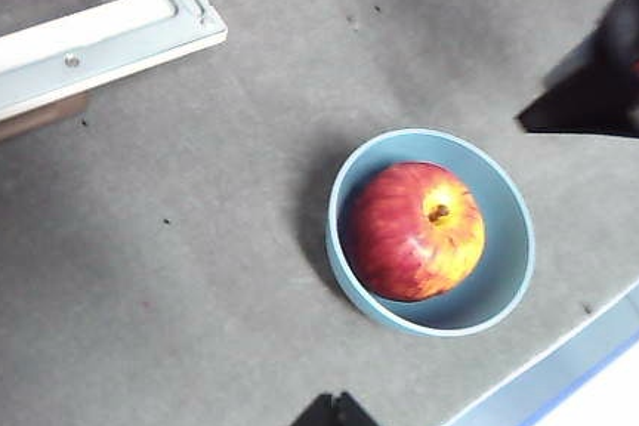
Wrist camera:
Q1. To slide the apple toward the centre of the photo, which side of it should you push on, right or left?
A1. right

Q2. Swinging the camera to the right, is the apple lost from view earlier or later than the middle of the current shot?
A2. later

